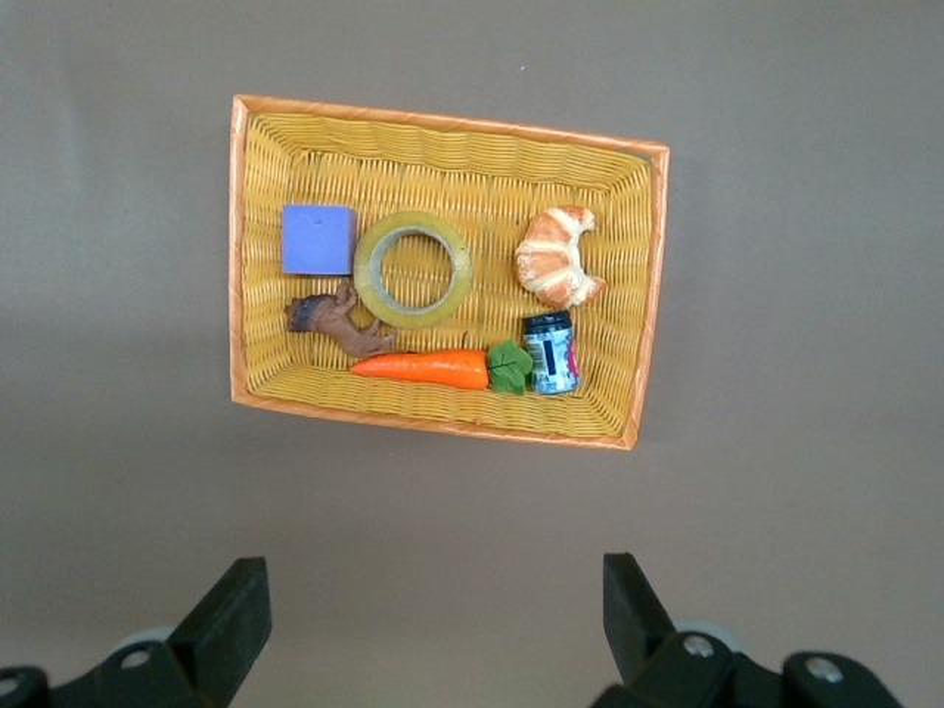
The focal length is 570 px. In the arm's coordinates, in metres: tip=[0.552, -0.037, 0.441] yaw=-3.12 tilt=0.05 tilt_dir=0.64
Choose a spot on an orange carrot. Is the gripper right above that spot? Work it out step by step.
Orange carrot: at (450, 368)
Where the gripper would land: (476, 357)
Gap right in the picture ≈ -0.026 m
Gap up in the picture ≈ -0.010 m
Picture right, in the arm's axes = (cos(yaw), sin(yaw)) = (cos(-3.12), sin(-3.12)) = (-1.000, -0.022)
Picture up, in the arm's axes = (-sin(yaw), cos(yaw)) = (0.022, -1.000)
Move = gap right × picture right + gap up × picture up = -0.026 × (-1.000, -0.022) + (-0.010) × (0.022, -1.000) = (0.026, 0.011) m
New position = tip + move = (0.552, -0.037) + (0.026, 0.011) = (0.578, -0.026) m
Distance to move = √(0.026² + 0.011²) = 0.028 m
Lined up (within 0.02 m)? 0.028 ≥ 0.02, so no
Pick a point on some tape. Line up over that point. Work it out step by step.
Tape: at (394, 227)
Where the gripper would land: (476, 357)
Gap right in the picture ≈ -0.074 m
Gap up in the picture ≈ 0.126 m
Picture right, in the arm's axes = (cos(yaw), sin(yaw)) = (cos(-3.12), sin(-3.12)) = (-1.000, -0.022)
Picture up, in the arm's axes = (-sin(yaw), cos(yaw)) = (0.022, -1.000)
Move = gap right × picture right + gap up × picture up = -0.074 × (-1.000, -0.022) + 0.126 × (0.022, -1.000) = (0.077, -0.124) m
New position = tip + move = (0.552, -0.037) + (0.077, -0.124) = (0.629, -0.161) m
Distance to move = √(0.077² + (-0.124)²) = 0.146 m
Lined up to begin with (within 0.02 m)? 0.146 ≥ 0.02, so no
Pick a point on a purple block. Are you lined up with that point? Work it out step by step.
Purple block: at (319, 235)
Where the gripper would land: (476, 357)
Gap right in the picture ≈ -0.140 m
Gap up in the picture ≈ 0.119 m
Picture right, in the arm's axes = (cos(yaw), sin(yaw)) = (cos(-3.12), sin(-3.12)) = (-1.000, -0.022)
Picture up, in the arm's axes = (-sin(yaw), cos(yaw)) = (0.022, -1.000)
Move = gap right × picture right + gap up × picture up = -0.140 × (-1.000, -0.022) + 0.119 × (0.022, -1.000) = (0.143, -0.116) m
New position = tip + move = (0.552, -0.037) + (0.143, -0.116) = (0.695, -0.153) m
Distance to move = √(0.143² + (-0.116)²) = 0.184 m
Lined up (within 0.02 m)? 0.184 ≥ 0.02, so no
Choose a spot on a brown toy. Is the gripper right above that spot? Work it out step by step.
Brown toy: at (316, 313)
Where the gripper would land: (476, 357)
Gap right in the picture ≈ -0.157 m
Gap up in the picture ≈ 0.045 m
Picture right, in the arm's axes = (cos(yaw), sin(yaw)) = (cos(-3.12), sin(-3.12)) = (-1.000, -0.022)
Picture up, in the arm's axes = (-sin(yaw), cos(yaw)) = (0.022, -1.000)
Move = gap right × picture right + gap up × picture up = -0.157 × (-1.000, -0.022) + 0.045 × (0.022, -1.000) = (0.158, -0.042) m
New position = tip + move = (0.552, -0.037) + (0.158, -0.042) = (0.710, -0.079) m
Distance to move = √(0.158² + (-0.042)²) = 0.163 m
Lined up (within 0.02 m)? 0.163 ≥ 0.02, so no
